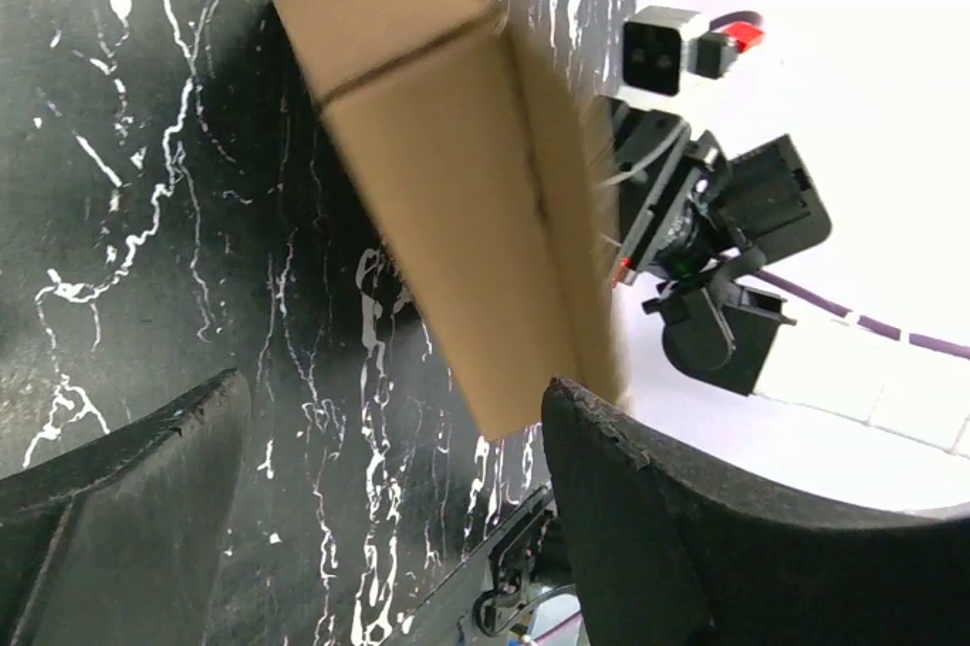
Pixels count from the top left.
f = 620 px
From the fingertips, the distance to the cardboard @ (440, 95) comes to 8 centimetres.
